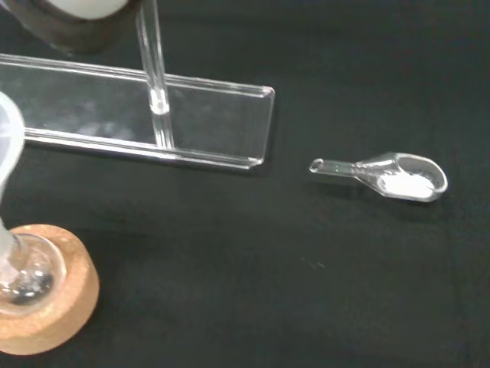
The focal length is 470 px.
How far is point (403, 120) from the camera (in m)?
0.431
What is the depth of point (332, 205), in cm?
37.2
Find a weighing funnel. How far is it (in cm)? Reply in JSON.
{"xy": [390, 175], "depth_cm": 38.4}
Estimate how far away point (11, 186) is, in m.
0.377
